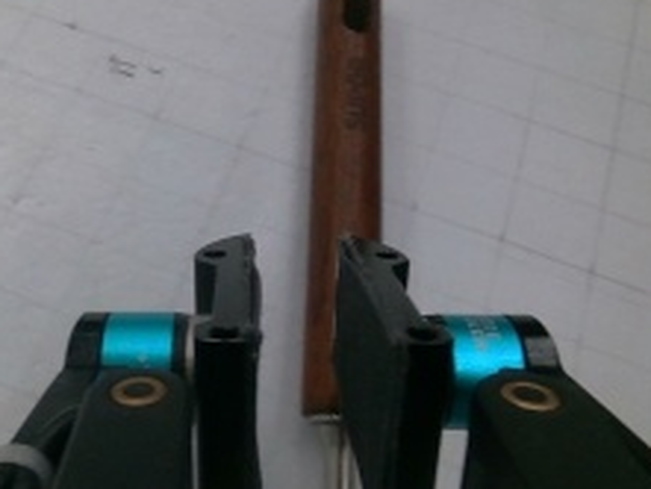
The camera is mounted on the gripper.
From the viewpoint of this photo, the spot at pixel 422,346 is 75 millimetres away.
Judging by eye, the spot at pixel 163,125 is 169 millimetres from the camera.
A straight line from the spot at pixel 163,125 to the spot at pixel 310,22 would be 56 millimetres long.
The segment joining the spot at pixel 148,139 and the spot at pixel 631,293 has a length of 130 millimetres.
The scene depth at the spot at pixel 148,139 is 166 millimetres.
The spot at pixel 275,381 lies at roughly 147 millimetres from the camera.
The spot at pixel 310,22 lies at roughly 192 millimetres from the camera.
